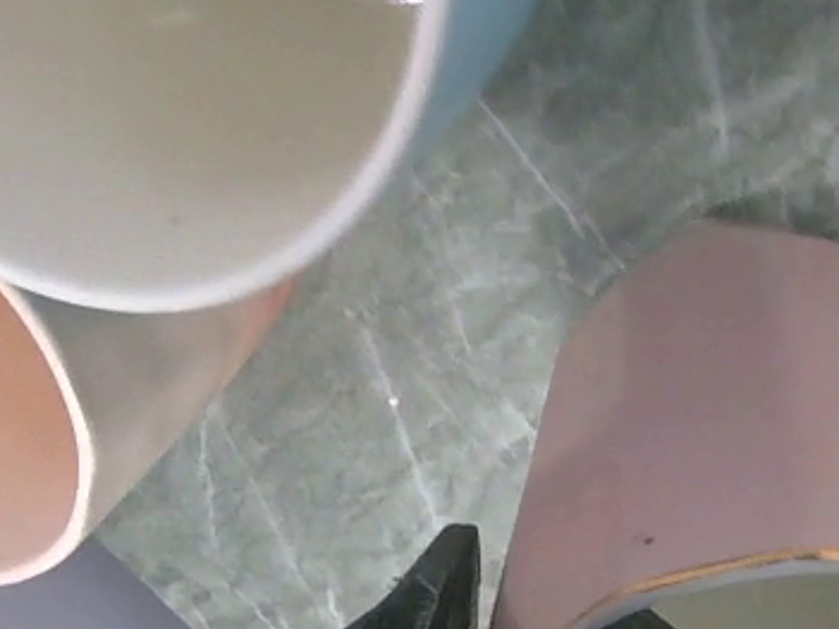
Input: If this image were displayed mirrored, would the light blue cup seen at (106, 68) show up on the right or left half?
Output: right
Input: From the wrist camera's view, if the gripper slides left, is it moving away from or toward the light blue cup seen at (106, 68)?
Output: toward
